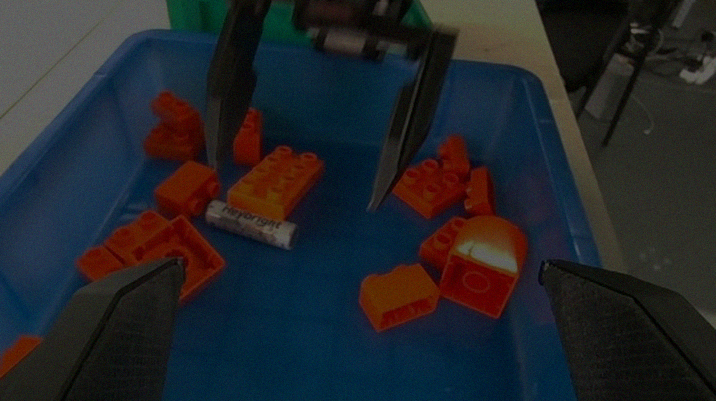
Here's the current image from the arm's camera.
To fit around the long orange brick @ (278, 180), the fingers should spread 0.03 meters.
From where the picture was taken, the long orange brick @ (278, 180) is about 0.27 meters away.
